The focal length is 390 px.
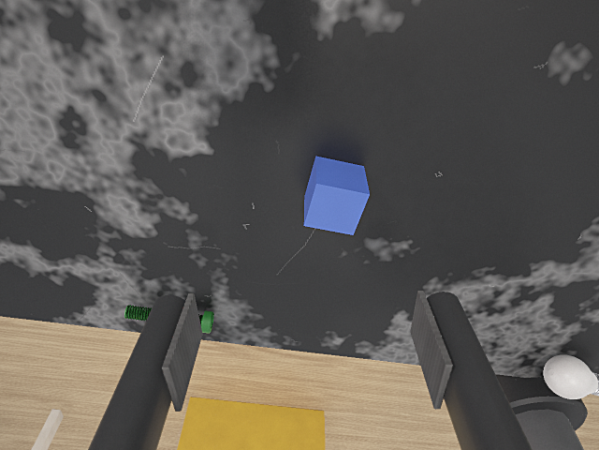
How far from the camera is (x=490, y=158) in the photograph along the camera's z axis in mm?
207

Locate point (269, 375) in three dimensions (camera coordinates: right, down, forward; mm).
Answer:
(-121, 598, 1566)

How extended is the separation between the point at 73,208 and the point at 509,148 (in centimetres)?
24.7

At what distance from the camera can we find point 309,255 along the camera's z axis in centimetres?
25.4

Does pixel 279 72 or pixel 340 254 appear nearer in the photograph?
pixel 279 72

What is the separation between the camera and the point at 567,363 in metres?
0.30

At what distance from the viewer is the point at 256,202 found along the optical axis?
0.23 metres

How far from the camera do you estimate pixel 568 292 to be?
27.0cm

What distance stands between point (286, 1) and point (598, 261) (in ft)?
0.80

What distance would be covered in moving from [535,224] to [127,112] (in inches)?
9.28

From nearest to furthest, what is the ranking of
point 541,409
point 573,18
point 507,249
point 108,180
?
point 573,18 < point 108,180 < point 507,249 < point 541,409

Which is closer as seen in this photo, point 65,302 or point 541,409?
point 65,302

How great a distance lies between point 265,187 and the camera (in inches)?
8.74

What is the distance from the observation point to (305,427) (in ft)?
5.46

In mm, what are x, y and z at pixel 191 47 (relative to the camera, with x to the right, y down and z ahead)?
(-48, -79, 176)

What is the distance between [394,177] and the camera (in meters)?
0.22

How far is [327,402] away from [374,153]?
1.69 metres
